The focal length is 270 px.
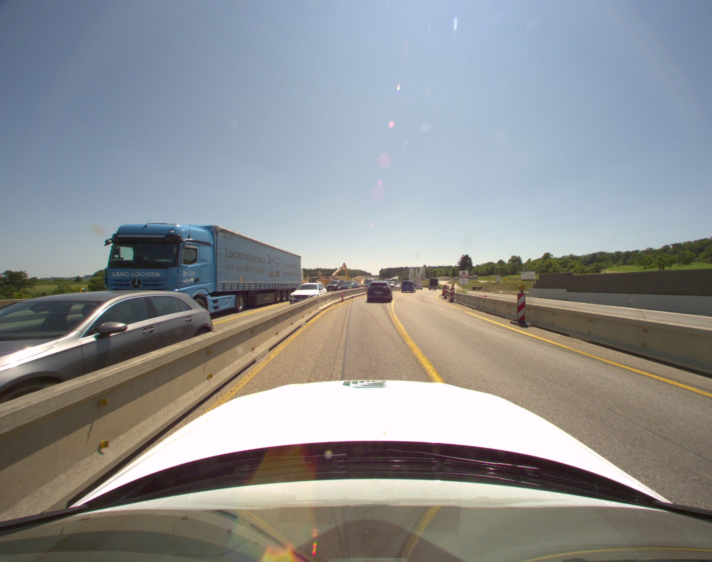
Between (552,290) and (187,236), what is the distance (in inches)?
2439

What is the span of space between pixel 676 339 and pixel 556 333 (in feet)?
10.6

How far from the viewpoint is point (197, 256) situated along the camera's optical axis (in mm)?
10322

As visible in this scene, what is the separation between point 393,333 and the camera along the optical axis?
25.1 feet

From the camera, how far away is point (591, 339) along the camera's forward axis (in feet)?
23.1

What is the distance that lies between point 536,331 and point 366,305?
405 inches

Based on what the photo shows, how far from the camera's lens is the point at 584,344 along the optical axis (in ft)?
22.4

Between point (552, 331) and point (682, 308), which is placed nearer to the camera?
point (552, 331)

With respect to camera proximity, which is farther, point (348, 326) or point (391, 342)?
point (348, 326)

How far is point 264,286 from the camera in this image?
16.9 m

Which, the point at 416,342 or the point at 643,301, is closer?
the point at 416,342

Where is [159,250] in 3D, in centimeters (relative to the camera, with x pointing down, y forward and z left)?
(-114, 1048, 791)

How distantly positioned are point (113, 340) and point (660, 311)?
45.6 metres

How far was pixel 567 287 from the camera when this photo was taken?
4927 cm

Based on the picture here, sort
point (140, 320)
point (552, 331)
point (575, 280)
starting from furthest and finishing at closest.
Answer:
1. point (575, 280)
2. point (552, 331)
3. point (140, 320)

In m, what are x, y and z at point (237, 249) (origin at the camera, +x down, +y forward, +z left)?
(-1.51, 13.51, 6.26)

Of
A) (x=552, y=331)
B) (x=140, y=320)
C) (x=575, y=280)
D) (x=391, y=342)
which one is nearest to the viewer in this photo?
(x=140, y=320)

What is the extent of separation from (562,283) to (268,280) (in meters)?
55.3

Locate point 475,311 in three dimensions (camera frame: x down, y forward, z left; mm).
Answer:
(1720, 14381, -6166)

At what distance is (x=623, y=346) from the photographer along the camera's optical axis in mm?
6109

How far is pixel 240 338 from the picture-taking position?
15.4ft

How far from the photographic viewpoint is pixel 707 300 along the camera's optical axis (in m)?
29.2

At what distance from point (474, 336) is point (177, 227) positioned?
10.6 meters
